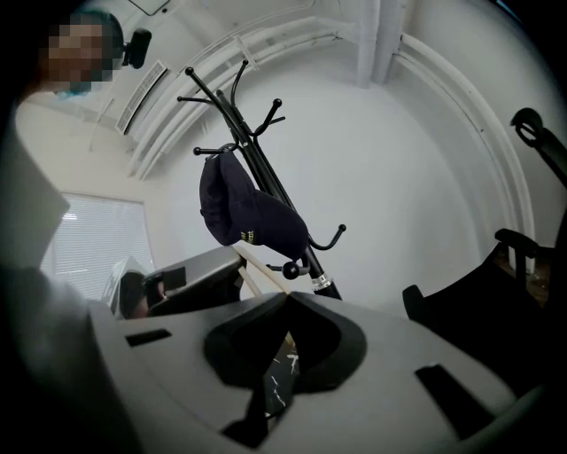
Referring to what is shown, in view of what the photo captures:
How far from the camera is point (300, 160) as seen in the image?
91.4 centimetres

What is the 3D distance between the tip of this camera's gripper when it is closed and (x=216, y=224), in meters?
0.173

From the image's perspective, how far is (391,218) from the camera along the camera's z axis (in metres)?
0.741

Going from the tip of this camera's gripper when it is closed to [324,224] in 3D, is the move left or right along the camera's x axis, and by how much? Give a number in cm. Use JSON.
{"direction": "right", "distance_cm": 26.1}

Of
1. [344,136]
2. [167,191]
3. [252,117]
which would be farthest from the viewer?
[167,191]

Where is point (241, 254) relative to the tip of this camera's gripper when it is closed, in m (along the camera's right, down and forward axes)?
(-0.034, -0.026, 0.011)

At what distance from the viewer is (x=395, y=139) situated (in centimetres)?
71.5

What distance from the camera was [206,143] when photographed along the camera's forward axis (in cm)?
123.0

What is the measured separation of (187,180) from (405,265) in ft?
7.184

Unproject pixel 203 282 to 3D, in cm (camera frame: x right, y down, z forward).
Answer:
(-6.6, 4.6, 9.2)

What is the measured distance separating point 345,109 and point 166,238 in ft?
7.452

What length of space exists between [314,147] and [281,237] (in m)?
0.908

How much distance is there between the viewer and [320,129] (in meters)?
0.871

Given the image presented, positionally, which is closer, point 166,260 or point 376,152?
point 376,152

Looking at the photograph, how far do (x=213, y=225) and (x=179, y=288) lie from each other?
0.154 meters

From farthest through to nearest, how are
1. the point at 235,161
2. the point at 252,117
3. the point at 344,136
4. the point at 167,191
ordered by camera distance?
the point at 167,191 > the point at 252,117 > the point at 344,136 > the point at 235,161

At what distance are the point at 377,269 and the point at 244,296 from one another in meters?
1.021

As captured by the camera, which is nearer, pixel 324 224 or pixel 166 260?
pixel 324 224

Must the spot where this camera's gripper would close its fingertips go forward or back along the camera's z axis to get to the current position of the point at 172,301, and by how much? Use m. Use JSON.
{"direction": "back", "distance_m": 0.030}

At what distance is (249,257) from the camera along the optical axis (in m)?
0.123

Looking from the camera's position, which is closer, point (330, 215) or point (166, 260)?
point (330, 215)

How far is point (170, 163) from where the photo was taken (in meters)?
1.453

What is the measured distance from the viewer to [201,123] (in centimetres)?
128.2

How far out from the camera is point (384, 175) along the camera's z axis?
750 mm

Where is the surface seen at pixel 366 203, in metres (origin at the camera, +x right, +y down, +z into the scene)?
(0.520, -0.139, 0.789)

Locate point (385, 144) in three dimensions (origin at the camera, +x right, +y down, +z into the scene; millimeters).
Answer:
(710, -570, 740)

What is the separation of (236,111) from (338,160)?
0.744 m
